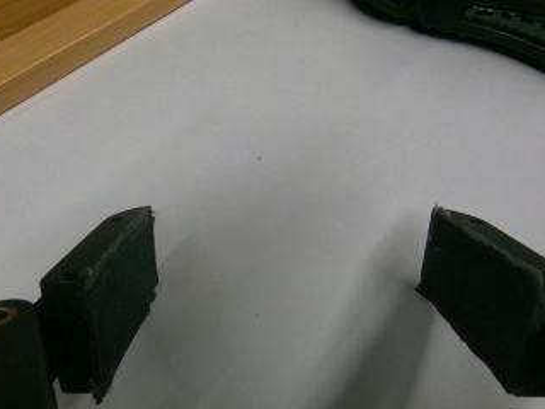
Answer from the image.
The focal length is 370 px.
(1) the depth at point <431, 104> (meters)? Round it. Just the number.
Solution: 0.14
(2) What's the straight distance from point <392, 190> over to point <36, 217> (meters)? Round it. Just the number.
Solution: 0.11
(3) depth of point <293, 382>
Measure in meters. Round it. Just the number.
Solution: 0.10
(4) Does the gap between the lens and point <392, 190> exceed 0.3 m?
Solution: No.
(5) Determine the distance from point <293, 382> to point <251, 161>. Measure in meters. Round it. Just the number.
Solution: 0.07
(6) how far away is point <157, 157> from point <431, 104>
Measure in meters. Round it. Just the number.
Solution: 0.10
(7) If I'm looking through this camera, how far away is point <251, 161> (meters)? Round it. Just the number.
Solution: 0.13
